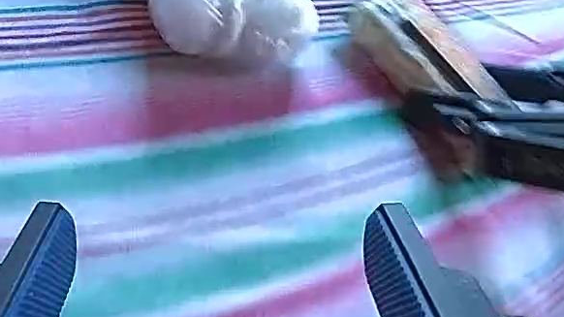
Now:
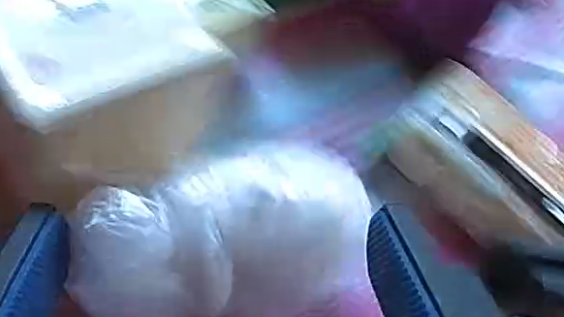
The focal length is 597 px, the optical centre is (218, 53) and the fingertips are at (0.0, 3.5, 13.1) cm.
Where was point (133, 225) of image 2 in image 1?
out of view
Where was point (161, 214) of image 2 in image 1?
out of view
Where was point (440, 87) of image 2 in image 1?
out of view
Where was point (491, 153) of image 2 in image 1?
[415, 34]
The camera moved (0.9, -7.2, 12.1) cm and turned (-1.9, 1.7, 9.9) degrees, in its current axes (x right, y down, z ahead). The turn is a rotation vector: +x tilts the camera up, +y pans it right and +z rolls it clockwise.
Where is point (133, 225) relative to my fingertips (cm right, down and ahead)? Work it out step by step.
Same point in image 1: out of view, so can't triangulate
Depth ≈ 11.6 cm
Right of the camera ≈ -1.7 cm
Down from the camera ≈ 3.5 cm
From the fingertips = (right, down, depth) − fingertips = (-1.7, 3.5, 11.6) − (0.0, 3.5, 13.1) = (-1.7, 0.0, -1.5) cm
Is that point where the fingertips would close? yes
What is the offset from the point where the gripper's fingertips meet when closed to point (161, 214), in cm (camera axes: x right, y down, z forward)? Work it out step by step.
Same point in image 1: out of view, so can't triangulate
Depth ≈ 11.9 cm
Right of the camera = (x − centre x) × depth ÷ focal length = (161 − 218) × 11.9 ÷ 597 = -1.1 cm
Down from the camera = (y − centre y) × depth ÷ focal length = (214 − 53) × 11.9 ÷ 597 = 3.2 cm
From the fingertips = (right, down, depth) − fingertips = (-1.1, 3.2, 11.9) − (0.0, 3.5, 13.1) = (-1.1, -0.3, -1.2) cm
Is that point where the fingertips would close? yes
